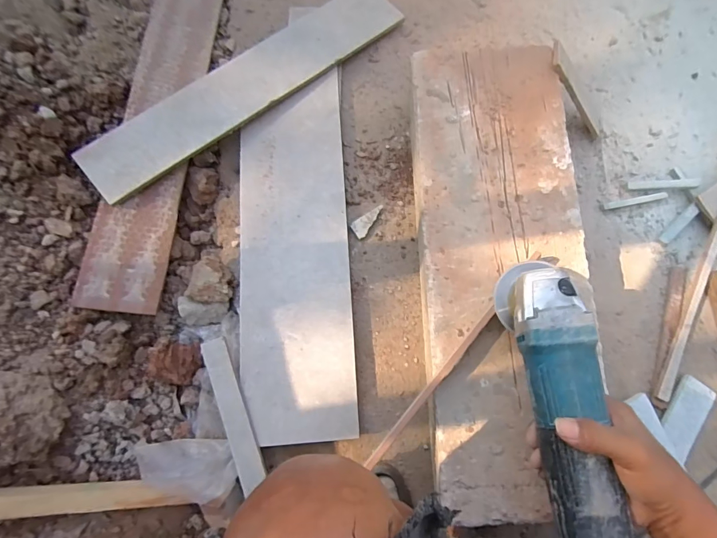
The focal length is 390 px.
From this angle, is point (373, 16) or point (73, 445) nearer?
point (73, 445)

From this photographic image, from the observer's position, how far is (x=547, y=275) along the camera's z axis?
0.37m

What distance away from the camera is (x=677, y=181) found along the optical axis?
0.57 meters

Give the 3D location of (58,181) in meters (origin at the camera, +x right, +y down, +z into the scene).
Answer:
(-0.405, -0.119, 0.560)

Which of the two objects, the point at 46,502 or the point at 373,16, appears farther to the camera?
the point at 373,16

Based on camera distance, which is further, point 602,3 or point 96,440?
point 602,3

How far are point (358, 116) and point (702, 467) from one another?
0.69 meters

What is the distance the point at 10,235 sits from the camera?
54.2 centimetres

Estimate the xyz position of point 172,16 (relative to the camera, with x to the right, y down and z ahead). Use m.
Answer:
(-0.300, -0.410, 0.660)

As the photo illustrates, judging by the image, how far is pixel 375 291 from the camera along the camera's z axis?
57.8cm

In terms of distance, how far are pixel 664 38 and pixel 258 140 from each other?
27.83 inches

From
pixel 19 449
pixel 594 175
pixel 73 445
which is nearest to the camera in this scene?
pixel 19 449

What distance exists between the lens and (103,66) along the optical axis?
62.8 cm

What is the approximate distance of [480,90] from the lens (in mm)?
522

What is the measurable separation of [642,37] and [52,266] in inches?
38.60

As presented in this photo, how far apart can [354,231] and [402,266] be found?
89mm

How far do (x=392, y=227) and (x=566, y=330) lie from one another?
0.32 m

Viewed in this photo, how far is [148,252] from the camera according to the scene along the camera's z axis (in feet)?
1.88

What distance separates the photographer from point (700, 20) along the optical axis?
642 mm

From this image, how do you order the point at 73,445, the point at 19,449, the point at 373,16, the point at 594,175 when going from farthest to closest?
the point at 373,16 → the point at 594,175 → the point at 73,445 → the point at 19,449

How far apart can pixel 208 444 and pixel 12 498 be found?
19.9 centimetres

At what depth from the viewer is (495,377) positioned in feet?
1.45

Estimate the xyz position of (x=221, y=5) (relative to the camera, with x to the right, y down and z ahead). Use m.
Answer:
(-0.232, -0.453, 0.693)
